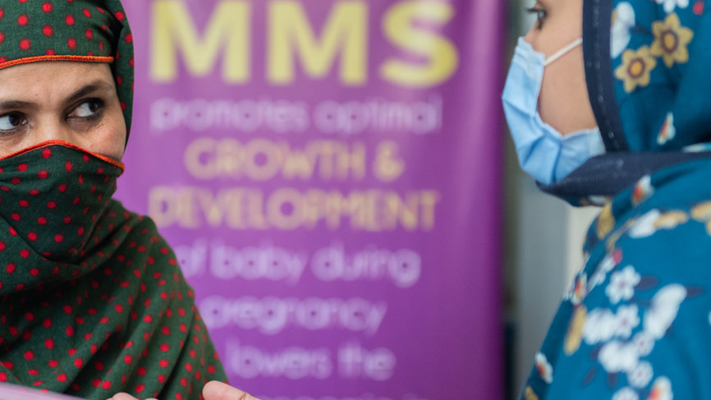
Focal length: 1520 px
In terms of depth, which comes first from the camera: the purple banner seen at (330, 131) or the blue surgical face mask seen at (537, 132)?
The blue surgical face mask.

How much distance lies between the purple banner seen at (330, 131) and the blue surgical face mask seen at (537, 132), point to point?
1.225 m.

